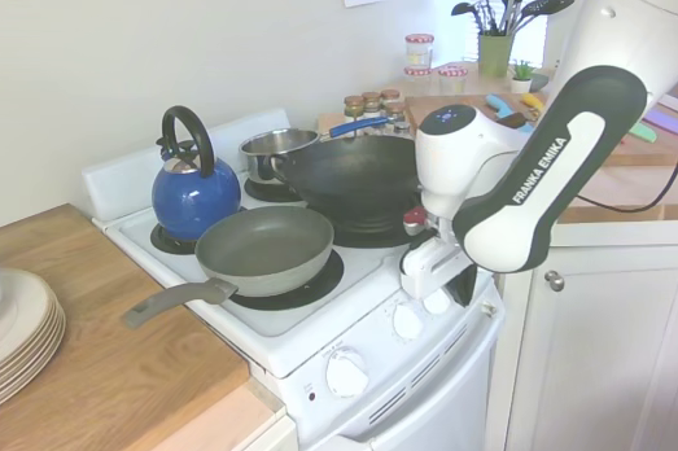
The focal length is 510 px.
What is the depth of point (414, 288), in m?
0.69
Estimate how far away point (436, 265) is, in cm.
69.3
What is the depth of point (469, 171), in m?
0.61
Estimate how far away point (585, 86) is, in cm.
41.6
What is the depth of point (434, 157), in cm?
60.5
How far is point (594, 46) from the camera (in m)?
0.42
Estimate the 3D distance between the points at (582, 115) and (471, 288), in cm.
42.1
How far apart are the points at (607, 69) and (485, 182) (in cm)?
18.3
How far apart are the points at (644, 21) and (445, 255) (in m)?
0.39
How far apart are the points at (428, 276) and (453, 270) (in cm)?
4.8
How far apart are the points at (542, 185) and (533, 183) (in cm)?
0.8
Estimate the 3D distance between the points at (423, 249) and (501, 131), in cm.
19.3
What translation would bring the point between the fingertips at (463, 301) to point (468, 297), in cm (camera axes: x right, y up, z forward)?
0.2, 1.1, -1.9
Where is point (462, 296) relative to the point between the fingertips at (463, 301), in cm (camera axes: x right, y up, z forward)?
-1.2, 1.7, -3.0
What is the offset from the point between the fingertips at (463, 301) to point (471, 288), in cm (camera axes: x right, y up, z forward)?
0.3, 2.7, -2.5
